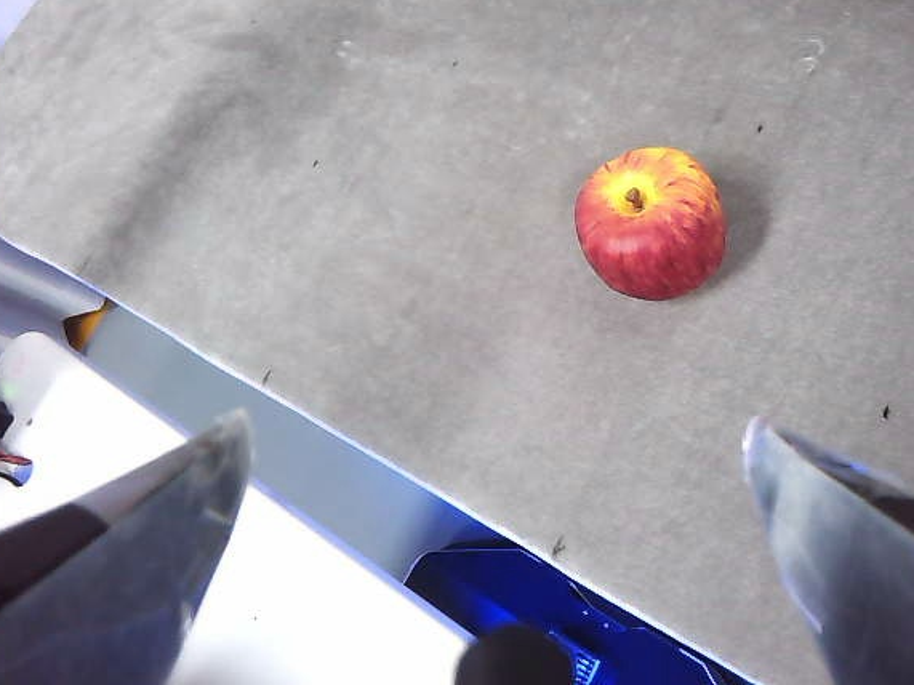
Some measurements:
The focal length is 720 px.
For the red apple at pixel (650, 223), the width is 7.1 centimeters.
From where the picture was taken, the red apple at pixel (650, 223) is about 33.1 centimeters away.
